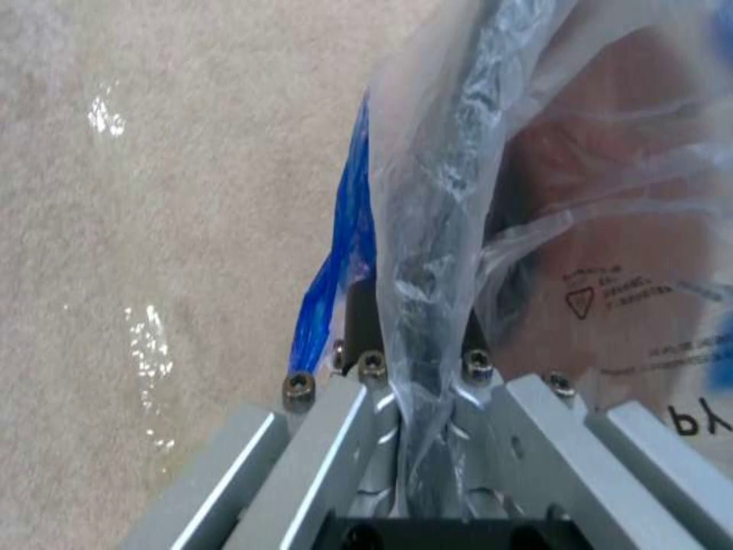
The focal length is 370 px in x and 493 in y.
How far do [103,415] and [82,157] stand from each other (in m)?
0.225

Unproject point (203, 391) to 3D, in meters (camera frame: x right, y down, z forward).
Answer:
(-0.195, 0.108, 0.442)

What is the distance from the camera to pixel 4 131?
405 mm

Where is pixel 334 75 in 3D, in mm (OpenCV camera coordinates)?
(-37, -175, 441)

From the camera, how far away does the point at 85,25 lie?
412mm

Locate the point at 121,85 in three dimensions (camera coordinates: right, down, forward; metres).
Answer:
(-0.279, -0.158, 0.419)

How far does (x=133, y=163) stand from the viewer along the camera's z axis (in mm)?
423

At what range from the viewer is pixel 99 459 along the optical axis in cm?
43.1

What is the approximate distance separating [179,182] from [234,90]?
10.3 centimetres

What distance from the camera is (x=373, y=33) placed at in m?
0.441

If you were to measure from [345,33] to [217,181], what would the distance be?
7.86 inches

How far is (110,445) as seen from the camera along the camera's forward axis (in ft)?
1.417

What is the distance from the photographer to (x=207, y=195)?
434 mm

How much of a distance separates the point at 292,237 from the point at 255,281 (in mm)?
60

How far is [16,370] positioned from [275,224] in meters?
0.316

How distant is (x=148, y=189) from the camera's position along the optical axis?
0.427 metres

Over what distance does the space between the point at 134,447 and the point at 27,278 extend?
0.187 m

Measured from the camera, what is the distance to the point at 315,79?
17.28 inches
